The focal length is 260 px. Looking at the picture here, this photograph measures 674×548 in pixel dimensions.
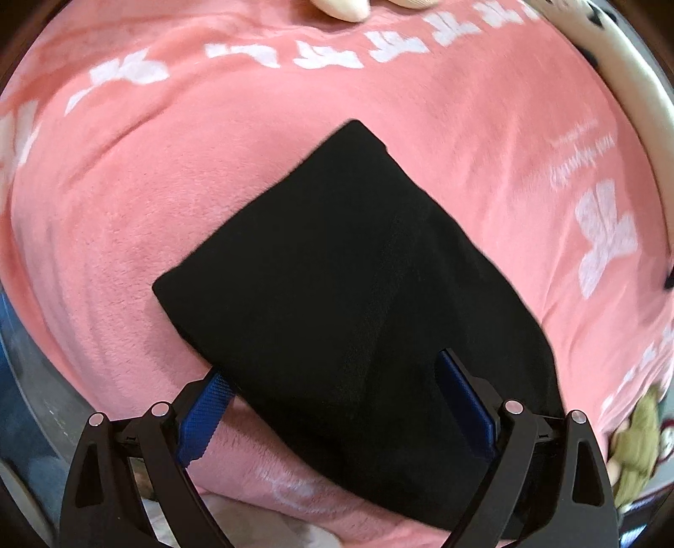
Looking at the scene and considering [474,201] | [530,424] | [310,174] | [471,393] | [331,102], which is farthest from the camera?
[474,201]

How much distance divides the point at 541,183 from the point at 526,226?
0.322ft

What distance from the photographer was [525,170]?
0.332 metres

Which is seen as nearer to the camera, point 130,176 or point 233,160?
point 130,176

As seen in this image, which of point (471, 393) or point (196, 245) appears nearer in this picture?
point (471, 393)

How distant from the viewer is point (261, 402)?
9.6cm

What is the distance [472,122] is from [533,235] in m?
0.215

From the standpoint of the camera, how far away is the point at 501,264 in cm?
29.6

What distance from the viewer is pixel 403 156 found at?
0.818 feet

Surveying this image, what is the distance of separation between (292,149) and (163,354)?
15.0cm

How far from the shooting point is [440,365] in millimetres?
106

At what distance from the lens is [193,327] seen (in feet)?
0.297

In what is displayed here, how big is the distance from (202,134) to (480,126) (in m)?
0.395

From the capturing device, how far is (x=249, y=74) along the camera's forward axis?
7.42 inches

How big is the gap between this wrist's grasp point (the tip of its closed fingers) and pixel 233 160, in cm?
12.7

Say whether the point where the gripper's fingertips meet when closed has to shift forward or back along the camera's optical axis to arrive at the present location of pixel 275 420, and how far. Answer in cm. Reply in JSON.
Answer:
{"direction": "back", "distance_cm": 3.1}

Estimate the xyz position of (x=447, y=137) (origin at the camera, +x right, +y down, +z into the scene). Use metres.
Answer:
(0.154, -0.207, 0.304)

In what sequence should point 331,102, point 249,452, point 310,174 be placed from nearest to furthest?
point 249,452, point 310,174, point 331,102

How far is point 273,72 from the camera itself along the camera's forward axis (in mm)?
214

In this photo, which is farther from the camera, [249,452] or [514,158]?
[514,158]

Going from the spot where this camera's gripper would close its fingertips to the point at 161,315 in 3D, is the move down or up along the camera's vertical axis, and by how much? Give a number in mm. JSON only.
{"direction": "up", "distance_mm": 21}

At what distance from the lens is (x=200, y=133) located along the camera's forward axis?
0.438ft

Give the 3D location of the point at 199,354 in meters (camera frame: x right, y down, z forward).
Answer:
(-0.061, 0.031, 0.100)

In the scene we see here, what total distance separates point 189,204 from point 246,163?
46mm

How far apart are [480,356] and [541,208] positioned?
383 millimetres

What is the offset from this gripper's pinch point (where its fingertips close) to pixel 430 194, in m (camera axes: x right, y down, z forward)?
(0.092, -0.124, 0.107)

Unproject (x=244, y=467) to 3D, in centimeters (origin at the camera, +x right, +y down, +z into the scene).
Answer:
(-4.6, 9.1, 10.0)
